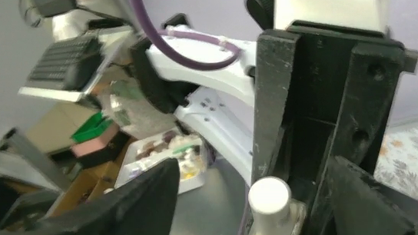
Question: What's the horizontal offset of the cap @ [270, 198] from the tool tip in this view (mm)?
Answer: right: 7

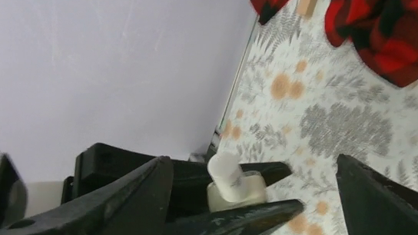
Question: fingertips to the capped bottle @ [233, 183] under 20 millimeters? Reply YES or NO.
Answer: NO

